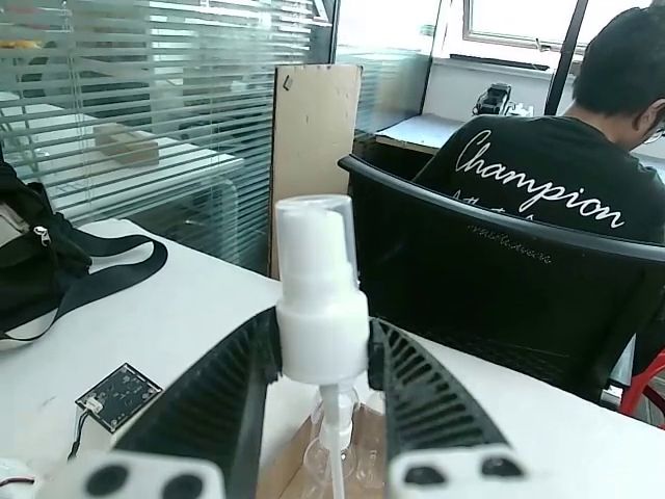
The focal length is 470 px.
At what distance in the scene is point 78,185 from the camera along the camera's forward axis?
0.895 meters

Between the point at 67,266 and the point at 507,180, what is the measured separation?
70.5 cm

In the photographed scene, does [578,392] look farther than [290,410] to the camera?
Yes

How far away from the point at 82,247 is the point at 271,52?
812 millimetres

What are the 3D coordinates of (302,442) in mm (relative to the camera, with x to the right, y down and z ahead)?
(-38, 179, 437)

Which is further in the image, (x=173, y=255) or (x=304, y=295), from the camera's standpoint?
(x=173, y=255)

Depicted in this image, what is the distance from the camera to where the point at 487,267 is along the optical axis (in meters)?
0.725

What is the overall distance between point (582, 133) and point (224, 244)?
94.9 centimetres

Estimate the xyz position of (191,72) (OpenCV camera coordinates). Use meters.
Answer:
(-0.341, -0.399, 1.054)

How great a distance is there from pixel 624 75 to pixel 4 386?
976 mm

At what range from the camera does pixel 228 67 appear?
1145mm

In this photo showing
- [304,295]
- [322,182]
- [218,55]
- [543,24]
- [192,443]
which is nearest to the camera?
[192,443]

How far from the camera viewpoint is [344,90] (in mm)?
1449

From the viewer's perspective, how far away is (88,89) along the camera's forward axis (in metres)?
0.853

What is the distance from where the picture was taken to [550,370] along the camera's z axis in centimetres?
79.7

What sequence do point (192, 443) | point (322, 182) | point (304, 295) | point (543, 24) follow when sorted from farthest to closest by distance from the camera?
point (543, 24)
point (322, 182)
point (304, 295)
point (192, 443)

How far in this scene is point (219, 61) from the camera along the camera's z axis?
111.9 cm

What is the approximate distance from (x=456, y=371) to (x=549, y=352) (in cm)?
26.7

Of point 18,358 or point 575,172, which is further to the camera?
point 575,172

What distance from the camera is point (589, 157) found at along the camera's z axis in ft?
2.611

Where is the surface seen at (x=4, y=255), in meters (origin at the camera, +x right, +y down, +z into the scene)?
(-0.412, 0.006, 0.569)

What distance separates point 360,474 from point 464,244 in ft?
1.277

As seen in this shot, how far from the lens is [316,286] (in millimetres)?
124
